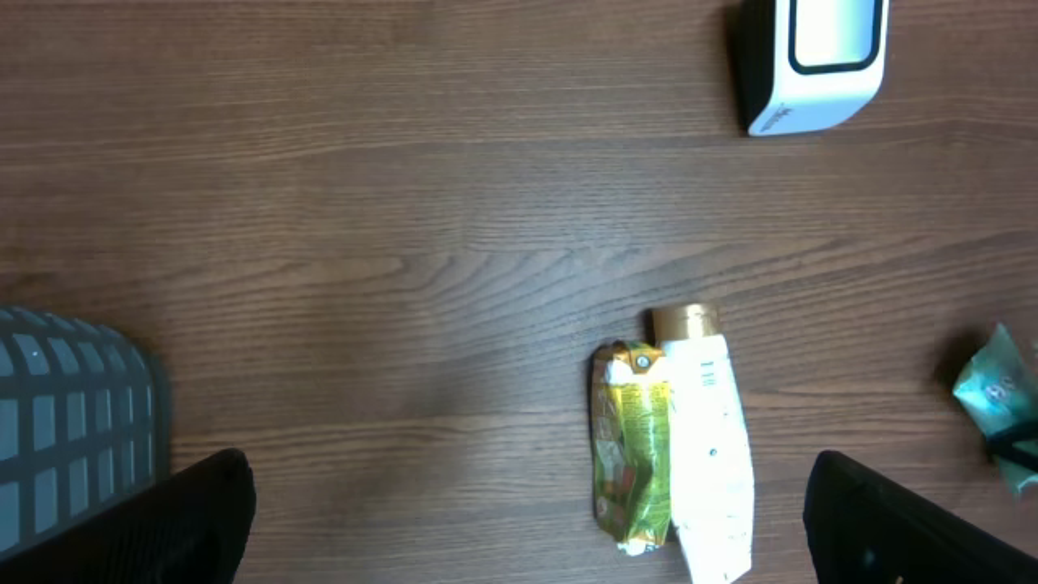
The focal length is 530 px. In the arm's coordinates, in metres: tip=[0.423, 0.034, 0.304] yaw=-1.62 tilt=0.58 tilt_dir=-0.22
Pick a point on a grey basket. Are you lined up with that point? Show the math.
Grey basket: pixel (85, 390)
Where the gripper would land: (474, 383)
Error right in the picture ≈ -0.213 m
Error up in the picture ≈ 0.001 m
Picture right, in the arm's axes = (cos(yaw), sin(yaw)) = (cos(-1.62), sin(-1.62)) = (-0.049, -0.999)
Picture up, in the arm's axes = (-sin(yaw), cos(yaw)) = (0.999, -0.049)
Move = error right × picture right + error up × picture up = -0.213 × (-0.049, -0.999) + 0.001 × (0.999, -0.049) = (0.011, 0.213) m
Goal = tip + move = (0.423, 0.034) + (0.011, 0.213) = (0.434, 0.247) m
Length of the move = √(0.011² + 0.213²) = 0.213 m
Lined up (within 0.02 m)? 0.213 ≥ 0.02, so no
